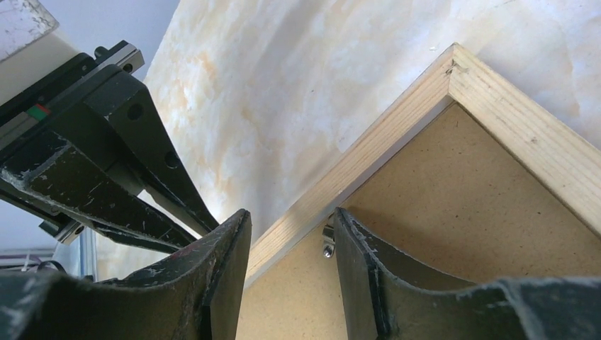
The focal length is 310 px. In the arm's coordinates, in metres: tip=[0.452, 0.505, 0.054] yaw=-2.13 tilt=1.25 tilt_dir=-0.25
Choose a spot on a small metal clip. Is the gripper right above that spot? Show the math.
Small metal clip: pixel (327, 241)
Spot straight below the gripper: (308, 216)
Offset right in the image ≈ 0.004 m
Offset up in the image ≈ -0.012 m
Image right, in the arm's axes = (cos(yaw), sin(yaw)) = (cos(-2.13), sin(-2.13)) = (-0.531, -0.848)
Image up, in the arm's axes = (-sin(yaw), cos(yaw)) = (0.848, -0.531)
Move = offset right × image right + offset up × image up = 0.004 × (-0.531, -0.848) + (-0.012) × (0.848, -0.531) = (-0.012, 0.003) m
Target = tip + move = (0.452, 0.505) + (-0.012, 0.003) = (0.440, 0.508) m
Length of the move = √((-0.012)² + 0.003²) = 0.012 m
Lined up (within 0.02 m)? 0.012 < 0.02, so yes
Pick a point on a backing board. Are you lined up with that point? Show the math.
Backing board: pixel (453, 227)
Spot straight below the gripper: (308, 216)
Offset right in the image ≈ 0.067 m
Offset up in the image ≈ -0.009 m
Image right, in the arm's axes = (cos(yaw), sin(yaw)) = (cos(-2.13), sin(-2.13)) = (-0.531, -0.848)
Image up, in the arm's axes = (-sin(yaw), cos(yaw)) = (0.848, -0.531)
Move = offset right × image right + offset up × image up = 0.067 × (-0.531, -0.848) + (-0.009) × (0.848, -0.531) = (-0.043, -0.052) m
Target = tip + move = (0.452, 0.505) + (-0.043, -0.052) = (0.409, 0.453) m
Length of the move = √((-0.043)² + (-0.052)²) = 0.067 m
Lined up (within 0.02 m)? 0.067 ≥ 0.02, so no
